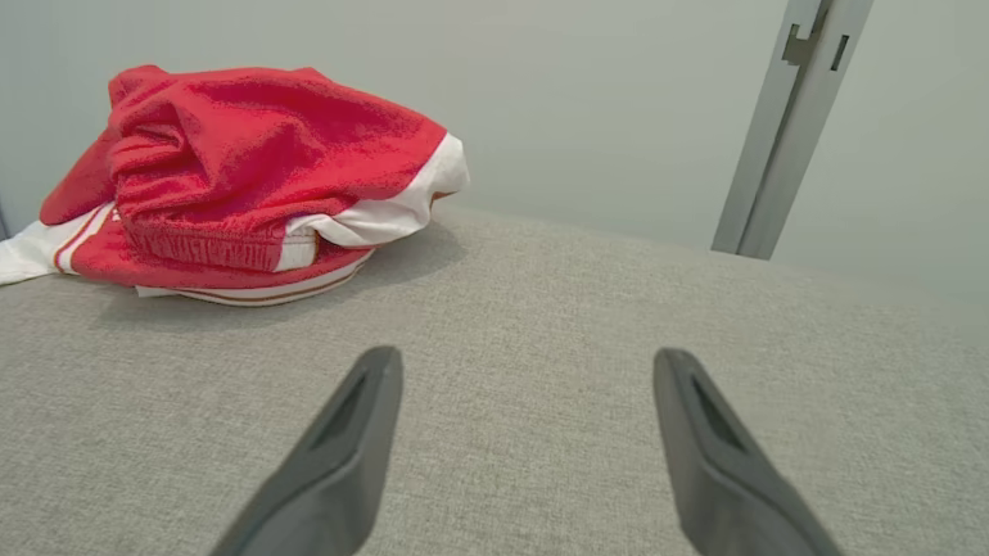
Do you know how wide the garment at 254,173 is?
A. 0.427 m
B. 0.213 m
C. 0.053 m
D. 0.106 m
D
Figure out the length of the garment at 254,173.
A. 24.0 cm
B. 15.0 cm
A
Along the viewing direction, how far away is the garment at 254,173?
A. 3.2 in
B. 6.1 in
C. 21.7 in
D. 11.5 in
D
